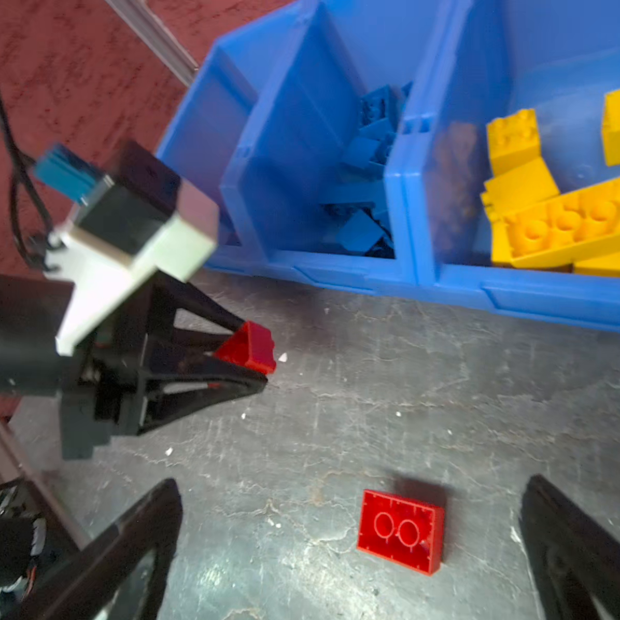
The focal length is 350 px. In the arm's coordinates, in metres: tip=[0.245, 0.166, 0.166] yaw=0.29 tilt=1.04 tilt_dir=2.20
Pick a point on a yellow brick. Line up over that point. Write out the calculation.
Yellow brick: pixel (581, 225)
Where the gripper would land: (473, 503)
Error right in the image ≈ 0.090 m
Error up in the image ≈ 0.126 m
Image right, in the arm's axes = (cos(yaw), sin(yaw)) = (cos(0.29), sin(0.29)) = (0.958, 0.286)
Image up, in the arm's axes = (-sin(yaw), cos(yaw)) = (-0.286, 0.958)
Move = error right · image right + error up · image up = 0.090 · (0.958, 0.286) + 0.126 · (-0.286, 0.958) = (0.050, 0.146) m
New position = tip + move = (0.245, 0.166) + (0.050, 0.146) = (0.295, 0.312) m
Length of the move = √(0.050² + 0.146²) = 0.154 m
Lined up before the move (within 0.02 m)? 0.154 ≥ 0.02, so no
